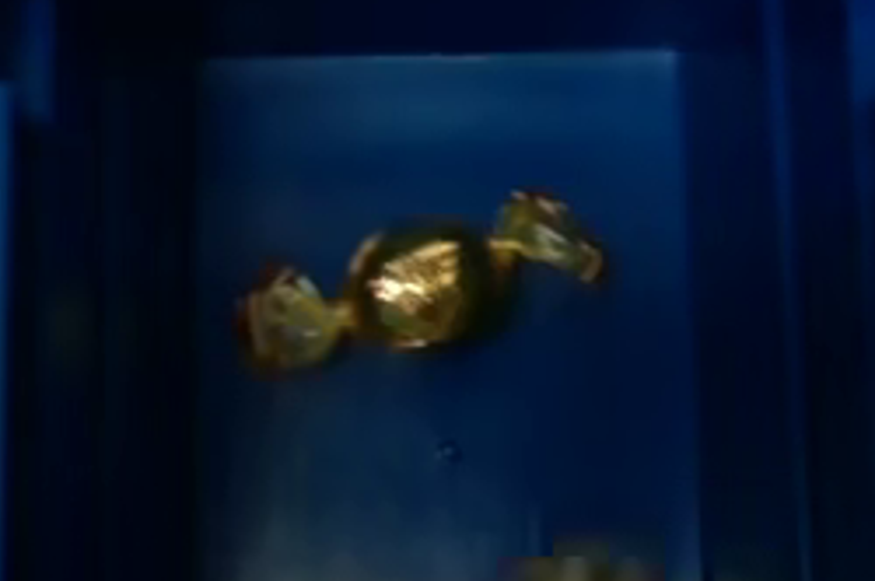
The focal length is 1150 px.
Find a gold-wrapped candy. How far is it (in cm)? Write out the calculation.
Location: (428, 267)
Edges: (241, 337), (588, 238)
Apparent size = sqrt((588 - 241)^2 + (337 - 238)^2) = 361 px
Physical size: about 5.8 cm
Distance from the camera = focal length * physical size / apparent size = 1150 * 5.8 / 361 = 18.5 cm
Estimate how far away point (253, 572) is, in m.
0.181
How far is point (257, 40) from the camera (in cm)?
18.4
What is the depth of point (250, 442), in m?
0.183
